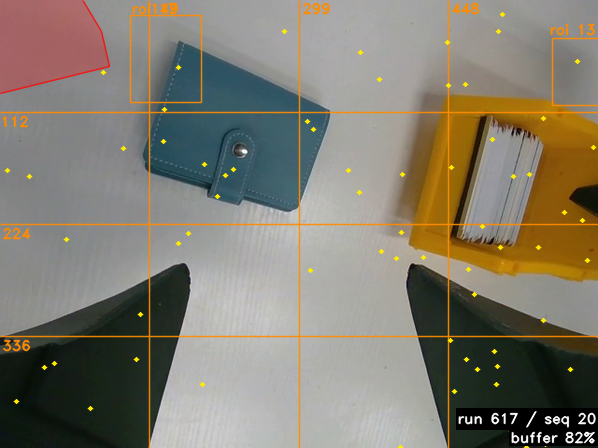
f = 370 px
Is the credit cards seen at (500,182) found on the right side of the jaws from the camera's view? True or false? true
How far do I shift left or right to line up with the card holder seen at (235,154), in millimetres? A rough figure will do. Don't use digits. thirty-six millimetres to the left
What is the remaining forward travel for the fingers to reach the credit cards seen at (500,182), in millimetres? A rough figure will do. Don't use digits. one hundred twenty millimetres
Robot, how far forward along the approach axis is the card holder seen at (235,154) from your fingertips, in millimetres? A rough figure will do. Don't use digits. ninety-seven millimetres
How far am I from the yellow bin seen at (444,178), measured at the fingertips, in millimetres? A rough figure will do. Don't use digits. one hundred seventy-eight millimetres
